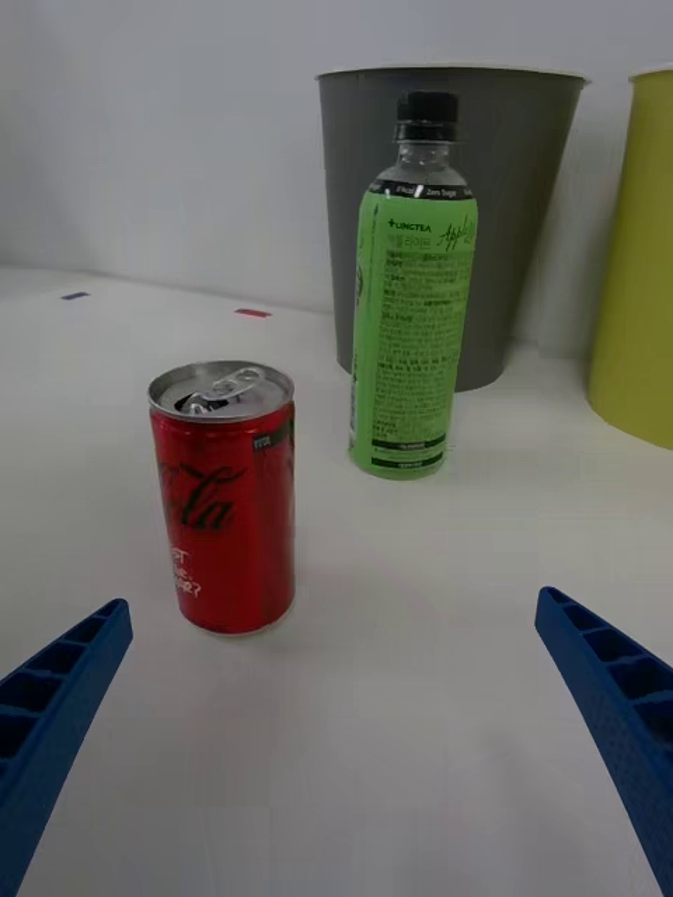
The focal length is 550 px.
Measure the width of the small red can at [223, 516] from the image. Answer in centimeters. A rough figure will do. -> 5cm
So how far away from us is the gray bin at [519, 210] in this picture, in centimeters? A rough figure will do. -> 39cm
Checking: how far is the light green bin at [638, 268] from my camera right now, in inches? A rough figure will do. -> 14in
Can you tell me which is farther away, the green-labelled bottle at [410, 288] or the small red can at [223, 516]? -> the green-labelled bottle
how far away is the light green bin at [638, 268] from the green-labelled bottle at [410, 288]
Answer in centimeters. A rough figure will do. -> 19cm
